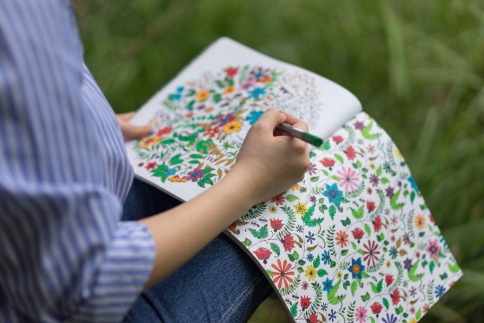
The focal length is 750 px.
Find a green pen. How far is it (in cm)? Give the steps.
Pixel: (300, 134)
Endpoints: (278, 125), (322, 144)
Size in the image = √((322 - 278)² + (144 - 125)²) = 48 px
Actual size ≈ 6.0 cm
Depth = focal length × actual size / size in the image = 750 × 6.0 / 48 = 93.8 cm
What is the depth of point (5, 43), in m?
0.731
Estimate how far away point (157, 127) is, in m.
1.138
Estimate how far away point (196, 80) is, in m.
1.197
